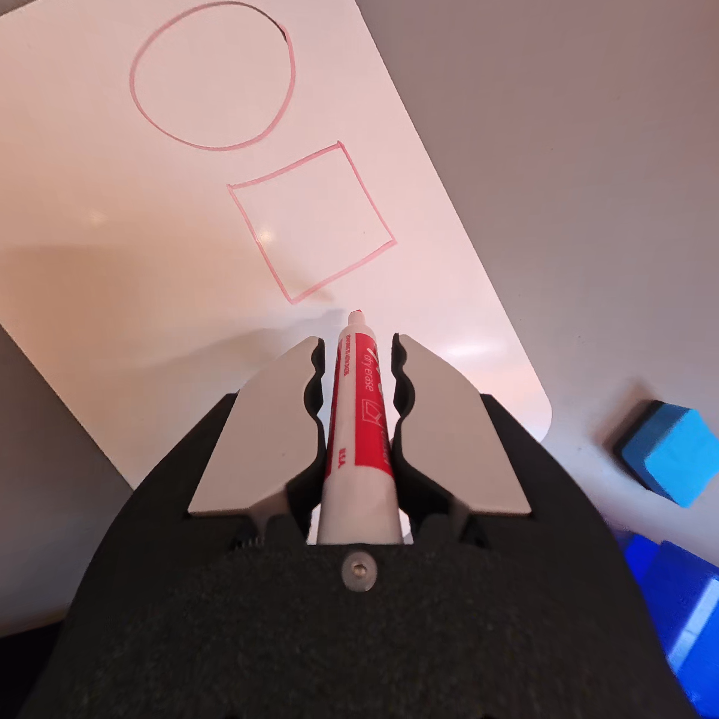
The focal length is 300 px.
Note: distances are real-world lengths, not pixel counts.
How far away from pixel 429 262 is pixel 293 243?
0.077m

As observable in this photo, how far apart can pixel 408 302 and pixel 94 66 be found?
186 mm

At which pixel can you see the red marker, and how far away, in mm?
(360,408), 86 mm

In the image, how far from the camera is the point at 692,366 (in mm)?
210

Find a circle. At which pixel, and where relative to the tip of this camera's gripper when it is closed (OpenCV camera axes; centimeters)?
(212, 73), offset (-7.2, -13.2, 0.4)

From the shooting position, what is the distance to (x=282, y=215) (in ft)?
0.523

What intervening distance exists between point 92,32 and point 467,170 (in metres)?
0.192

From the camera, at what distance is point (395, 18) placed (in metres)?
0.158

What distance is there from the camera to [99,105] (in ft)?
0.466

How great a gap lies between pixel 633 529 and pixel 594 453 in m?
0.070

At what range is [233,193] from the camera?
0.508 ft

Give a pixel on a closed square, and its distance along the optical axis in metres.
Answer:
(311, 221), 0.162 metres

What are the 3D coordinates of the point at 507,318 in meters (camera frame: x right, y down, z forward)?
(0.091, -0.025, 0.185)

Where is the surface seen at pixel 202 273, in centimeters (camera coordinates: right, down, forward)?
(-8.2, -4.5, 15.6)

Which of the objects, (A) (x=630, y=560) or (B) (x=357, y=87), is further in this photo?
(A) (x=630, y=560)

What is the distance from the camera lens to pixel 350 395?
0.092 metres

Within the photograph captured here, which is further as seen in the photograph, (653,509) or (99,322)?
(653,509)

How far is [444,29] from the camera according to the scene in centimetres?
16.3

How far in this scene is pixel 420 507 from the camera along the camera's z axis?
71 millimetres

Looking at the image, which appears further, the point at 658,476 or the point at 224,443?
the point at 658,476

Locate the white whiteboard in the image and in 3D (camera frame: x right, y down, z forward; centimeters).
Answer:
(97,241), at (-12.8, -5.8, 14.7)
